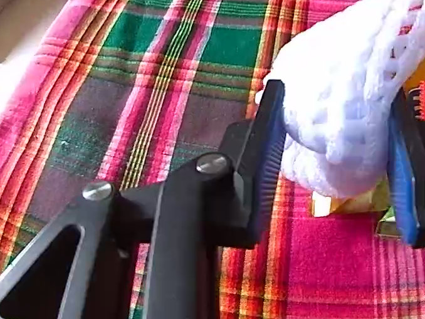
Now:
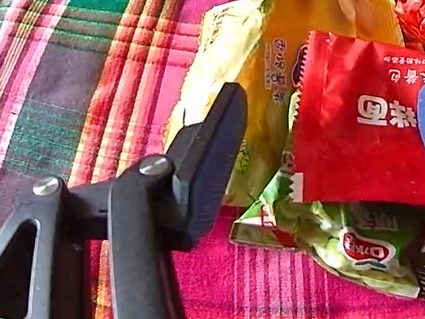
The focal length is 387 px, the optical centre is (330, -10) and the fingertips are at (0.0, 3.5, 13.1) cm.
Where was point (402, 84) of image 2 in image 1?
out of view
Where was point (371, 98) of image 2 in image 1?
out of view
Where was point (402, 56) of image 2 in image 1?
out of view
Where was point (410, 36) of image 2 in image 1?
out of view
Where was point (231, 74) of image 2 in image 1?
[360, 115]
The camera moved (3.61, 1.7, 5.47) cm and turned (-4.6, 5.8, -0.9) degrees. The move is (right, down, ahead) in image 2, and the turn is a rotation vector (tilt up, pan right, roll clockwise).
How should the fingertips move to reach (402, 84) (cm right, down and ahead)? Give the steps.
Same point in image 1: out of view, so can't triangulate
Depth by eye ≈ 13.9 cm
Right of the camera ≈ 2.7 cm
Down from the camera ≈ 3.5 cm
Offset = (right, down, depth) - fingertips = (2.7, 3.5, 13.9) - (0.0, 3.5, 13.1) = (2.7, 0.0, 0.8) cm
Is that point where the fingertips would close? maybe
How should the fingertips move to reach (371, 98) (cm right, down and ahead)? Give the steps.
Same point in image 1: out of view, so can't triangulate
Depth by eye ≈ 13.2 cm
Right of the camera = (x - centre x) · depth / focal length = (371 - 330) · 13.2 / 387 = 1.4 cm
Down from the camera = (y - centre y) · depth / focal length = (98 - (-10)) · 13.2 / 387 = 3.7 cm
Offset = (right, down, depth) - fingertips = (1.4, 3.7, 13.2) - (0.0, 3.5, 13.1) = (1.4, 0.2, 0.1) cm
Is that point where the fingertips would close? yes
